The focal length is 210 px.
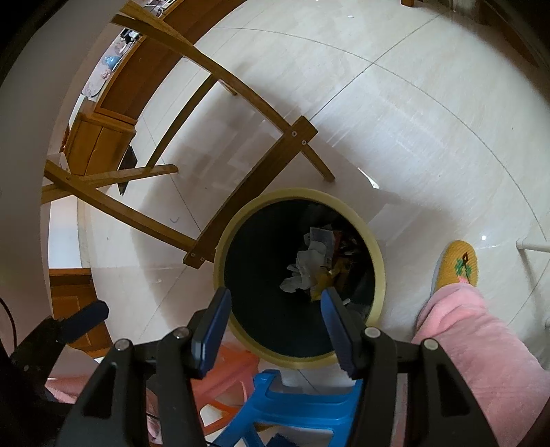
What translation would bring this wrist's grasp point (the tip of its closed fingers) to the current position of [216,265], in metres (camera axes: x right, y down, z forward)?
(-0.089, 0.006, 0.173)

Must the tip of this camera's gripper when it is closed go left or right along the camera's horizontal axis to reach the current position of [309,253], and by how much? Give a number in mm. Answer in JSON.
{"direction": "right", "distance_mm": 66}

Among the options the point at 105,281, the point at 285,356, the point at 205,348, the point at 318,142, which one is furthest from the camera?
the point at 105,281

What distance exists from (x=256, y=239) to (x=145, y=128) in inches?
46.80

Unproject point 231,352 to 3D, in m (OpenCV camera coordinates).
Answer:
(-0.129, 0.336, 0.536)

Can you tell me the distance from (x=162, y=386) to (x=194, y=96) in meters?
0.685

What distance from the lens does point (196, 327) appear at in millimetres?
82

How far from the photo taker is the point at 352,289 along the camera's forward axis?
40.7 centimetres

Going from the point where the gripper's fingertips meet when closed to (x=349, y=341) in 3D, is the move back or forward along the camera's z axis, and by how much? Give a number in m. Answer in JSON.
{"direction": "back", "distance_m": 0.057}

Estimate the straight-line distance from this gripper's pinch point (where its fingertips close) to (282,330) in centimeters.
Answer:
23.6

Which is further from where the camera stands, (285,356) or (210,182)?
(210,182)

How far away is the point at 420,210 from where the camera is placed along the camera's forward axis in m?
0.372

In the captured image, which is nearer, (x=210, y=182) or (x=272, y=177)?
(x=272, y=177)

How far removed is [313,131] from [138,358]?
40.6 cm

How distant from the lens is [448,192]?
34.0cm

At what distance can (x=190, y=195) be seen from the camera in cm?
70.3

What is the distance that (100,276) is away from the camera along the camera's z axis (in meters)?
1.283

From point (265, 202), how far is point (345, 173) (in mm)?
275

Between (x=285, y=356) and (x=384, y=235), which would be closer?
(x=285, y=356)

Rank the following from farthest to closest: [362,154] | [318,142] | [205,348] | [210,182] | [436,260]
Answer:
[210,182] → [318,142] → [362,154] → [436,260] → [205,348]

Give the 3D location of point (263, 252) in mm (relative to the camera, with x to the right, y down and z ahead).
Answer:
(-23, 28, 388)

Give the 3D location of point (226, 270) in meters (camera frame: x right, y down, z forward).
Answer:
(-0.076, 0.051, 0.313)

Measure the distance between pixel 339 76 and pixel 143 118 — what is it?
1239 millimetres

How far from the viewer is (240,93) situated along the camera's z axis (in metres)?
0.298

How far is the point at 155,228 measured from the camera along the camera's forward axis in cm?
40.5

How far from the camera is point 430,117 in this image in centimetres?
34.9

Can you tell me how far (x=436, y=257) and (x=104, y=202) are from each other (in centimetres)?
70.9
